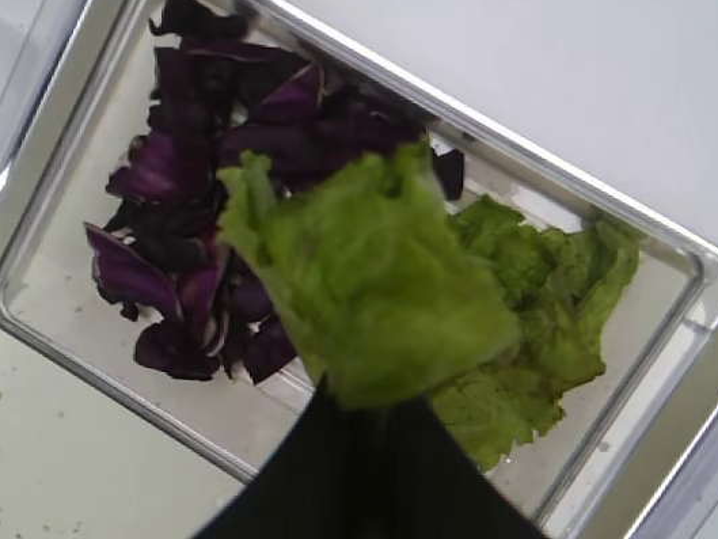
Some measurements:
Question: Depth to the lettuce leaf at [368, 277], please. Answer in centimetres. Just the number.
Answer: 9

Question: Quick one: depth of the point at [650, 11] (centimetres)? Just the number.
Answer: 22

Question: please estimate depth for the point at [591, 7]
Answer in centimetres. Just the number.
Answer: 23

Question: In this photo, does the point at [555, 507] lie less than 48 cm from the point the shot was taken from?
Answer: yes

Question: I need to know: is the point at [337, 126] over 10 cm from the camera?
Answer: yes

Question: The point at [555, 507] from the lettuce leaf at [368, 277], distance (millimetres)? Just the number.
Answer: 194

